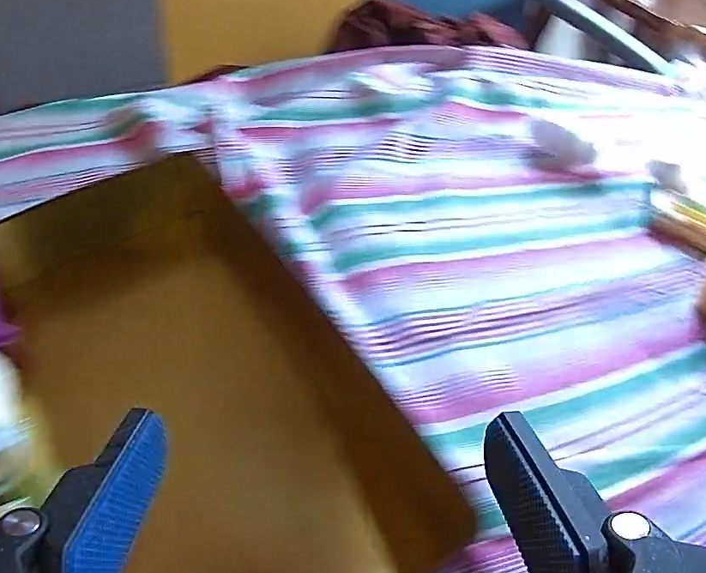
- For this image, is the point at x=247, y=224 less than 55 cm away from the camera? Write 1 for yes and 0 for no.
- 1
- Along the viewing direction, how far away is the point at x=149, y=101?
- Roughly 42.7 cm
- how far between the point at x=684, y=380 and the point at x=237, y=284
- Roughly 28.5 cm
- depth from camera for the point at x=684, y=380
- Roughly 28.1 cm
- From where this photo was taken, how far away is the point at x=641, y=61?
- Roughly 71.9 cm
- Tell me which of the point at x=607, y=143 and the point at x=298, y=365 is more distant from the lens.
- The point at x=607, y=143
